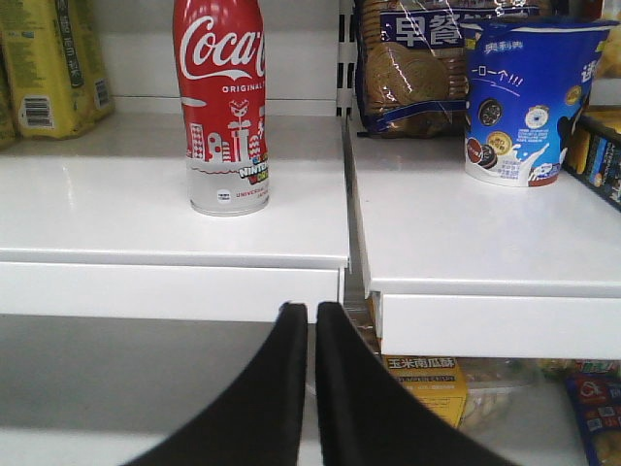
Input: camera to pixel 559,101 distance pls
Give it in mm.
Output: 312
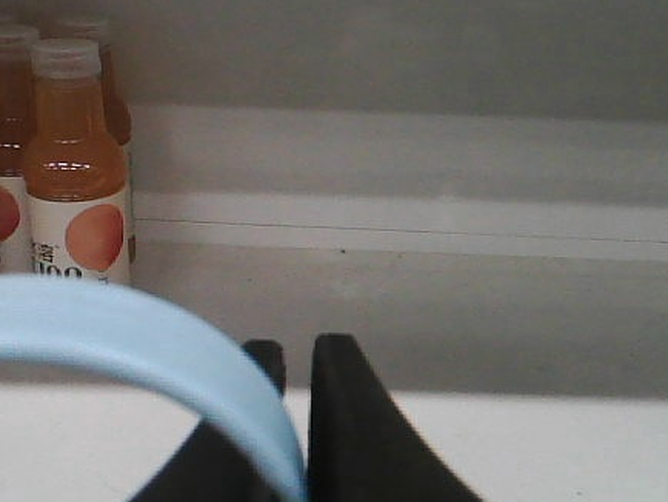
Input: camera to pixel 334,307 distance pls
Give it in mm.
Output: 577
